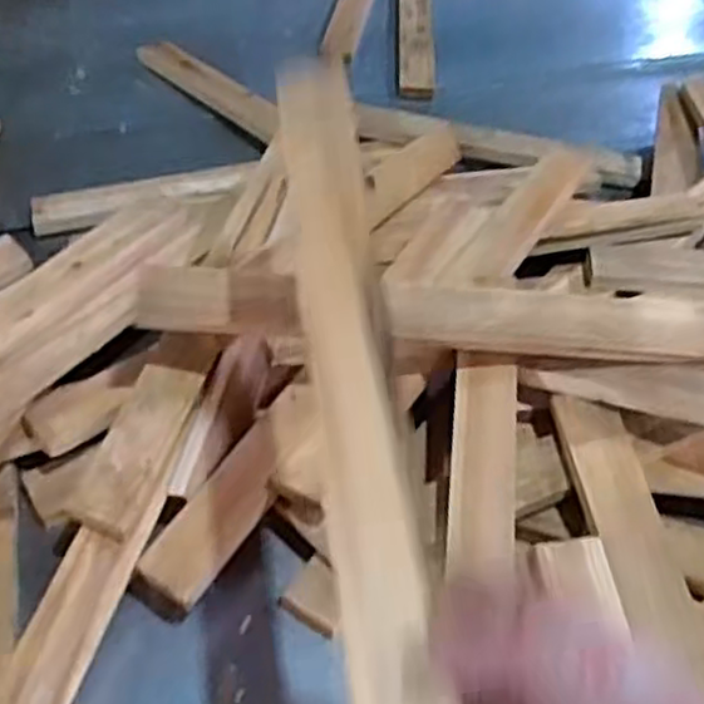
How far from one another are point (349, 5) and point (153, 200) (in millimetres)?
738

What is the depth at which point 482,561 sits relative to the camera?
653mm

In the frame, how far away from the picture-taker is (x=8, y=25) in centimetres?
142.8

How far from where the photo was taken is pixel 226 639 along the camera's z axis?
688mm

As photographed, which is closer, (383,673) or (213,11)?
(383,673)

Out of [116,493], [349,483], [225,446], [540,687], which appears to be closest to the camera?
[540,687]

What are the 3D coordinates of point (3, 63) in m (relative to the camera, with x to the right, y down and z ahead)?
(-0.529, -0.437, 1.338)

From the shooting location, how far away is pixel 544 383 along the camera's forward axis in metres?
0.772

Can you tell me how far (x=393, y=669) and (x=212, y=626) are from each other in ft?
1.034

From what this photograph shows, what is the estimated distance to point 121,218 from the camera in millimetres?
920

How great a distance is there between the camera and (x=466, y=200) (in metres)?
0.973

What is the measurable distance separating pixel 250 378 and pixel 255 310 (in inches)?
2.46

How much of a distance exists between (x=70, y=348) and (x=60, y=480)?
11.7 cm

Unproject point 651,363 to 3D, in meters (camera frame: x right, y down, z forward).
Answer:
(0.252, 0.009, 0.758)

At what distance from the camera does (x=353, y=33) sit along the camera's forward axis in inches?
57.38

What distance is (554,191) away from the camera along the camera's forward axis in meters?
0.955

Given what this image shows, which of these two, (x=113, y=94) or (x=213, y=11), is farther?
(x=213, y=11)

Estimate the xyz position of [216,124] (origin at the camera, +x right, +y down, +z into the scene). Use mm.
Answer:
(-185, -309, 1210)

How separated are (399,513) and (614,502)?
30.9 centimetres

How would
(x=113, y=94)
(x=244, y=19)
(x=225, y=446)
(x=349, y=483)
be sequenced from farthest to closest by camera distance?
1. (x=244, y=19)
2. (x=113, y=94)
3. (x=225, y=446)
4. (x=349, y=483)

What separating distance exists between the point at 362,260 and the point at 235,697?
0.339 m

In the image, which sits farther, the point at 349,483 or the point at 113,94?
the point at 113,94

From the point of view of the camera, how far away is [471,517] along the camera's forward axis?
685mm
